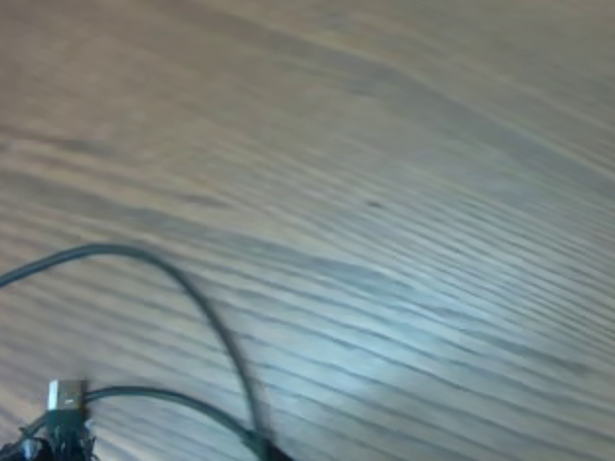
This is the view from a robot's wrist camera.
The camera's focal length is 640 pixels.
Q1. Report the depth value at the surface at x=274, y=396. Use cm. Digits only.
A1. 29.9

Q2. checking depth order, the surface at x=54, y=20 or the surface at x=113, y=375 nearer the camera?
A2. surface at x=113, y=375

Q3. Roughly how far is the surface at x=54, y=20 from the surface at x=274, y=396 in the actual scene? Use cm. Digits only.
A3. 23.4

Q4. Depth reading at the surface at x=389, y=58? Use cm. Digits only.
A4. 33.5

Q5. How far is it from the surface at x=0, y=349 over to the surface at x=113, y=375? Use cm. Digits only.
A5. 5.6

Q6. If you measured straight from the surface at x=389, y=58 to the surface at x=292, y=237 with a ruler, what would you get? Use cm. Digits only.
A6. 10.8

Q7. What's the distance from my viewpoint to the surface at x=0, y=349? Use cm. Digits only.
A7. 32.1

